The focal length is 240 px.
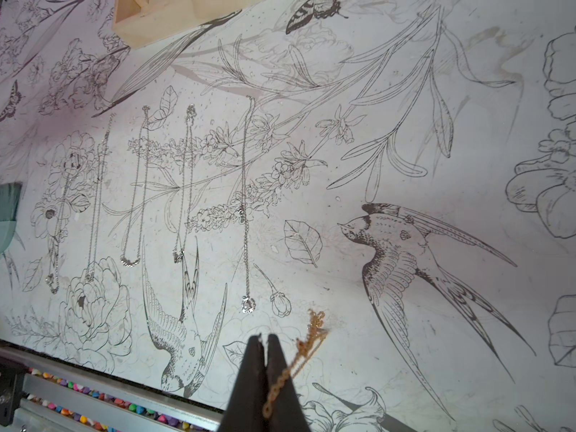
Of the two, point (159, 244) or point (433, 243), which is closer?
point (433, 243)

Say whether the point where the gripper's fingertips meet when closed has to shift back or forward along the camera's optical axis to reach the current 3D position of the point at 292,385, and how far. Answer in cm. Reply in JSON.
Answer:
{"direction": "back", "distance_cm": 2.3}

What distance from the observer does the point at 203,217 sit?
27.0 centimetres

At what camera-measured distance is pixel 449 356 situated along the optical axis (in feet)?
0.648

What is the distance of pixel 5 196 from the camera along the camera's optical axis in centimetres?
36.6

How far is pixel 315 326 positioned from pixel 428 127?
190mm

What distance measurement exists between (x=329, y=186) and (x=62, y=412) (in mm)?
422

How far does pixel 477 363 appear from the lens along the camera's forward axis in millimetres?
193

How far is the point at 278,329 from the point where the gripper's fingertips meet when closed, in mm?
145

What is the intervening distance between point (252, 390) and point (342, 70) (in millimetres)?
267

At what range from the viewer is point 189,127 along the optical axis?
29.4 centimetres

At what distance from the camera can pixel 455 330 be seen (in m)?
0.199

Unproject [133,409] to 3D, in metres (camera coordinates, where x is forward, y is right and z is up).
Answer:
(0.260, -0.176, -0.204)

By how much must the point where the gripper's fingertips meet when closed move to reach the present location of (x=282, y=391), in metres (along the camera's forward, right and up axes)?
(-0.027, 0.008, 0.004)

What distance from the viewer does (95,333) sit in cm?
28.8

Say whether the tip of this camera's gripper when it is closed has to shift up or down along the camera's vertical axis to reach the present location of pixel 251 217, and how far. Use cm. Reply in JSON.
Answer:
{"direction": "up", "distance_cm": 4.8}

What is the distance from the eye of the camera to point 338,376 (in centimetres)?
21.4

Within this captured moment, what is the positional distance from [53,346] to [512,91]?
573 millimetres

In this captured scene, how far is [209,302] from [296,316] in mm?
95

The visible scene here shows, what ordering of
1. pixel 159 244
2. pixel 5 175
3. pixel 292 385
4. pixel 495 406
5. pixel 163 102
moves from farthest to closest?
pixel 5 175 > pixel 163 102 > pixel 159 244 > pixel 495 406 > pixel 292 385

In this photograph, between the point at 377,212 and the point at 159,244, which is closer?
the point at 377,212

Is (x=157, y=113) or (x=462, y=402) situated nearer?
(x=462, y=402)

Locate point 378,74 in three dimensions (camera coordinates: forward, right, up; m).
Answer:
(0.242, 0.085, 0.126)

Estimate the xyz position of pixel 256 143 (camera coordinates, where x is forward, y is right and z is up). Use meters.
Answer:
(0.266, -0.036, 0.075)

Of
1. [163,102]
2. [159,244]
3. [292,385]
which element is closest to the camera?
[292,385]

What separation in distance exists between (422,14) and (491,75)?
8.3cm

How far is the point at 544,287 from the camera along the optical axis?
0.624 ft
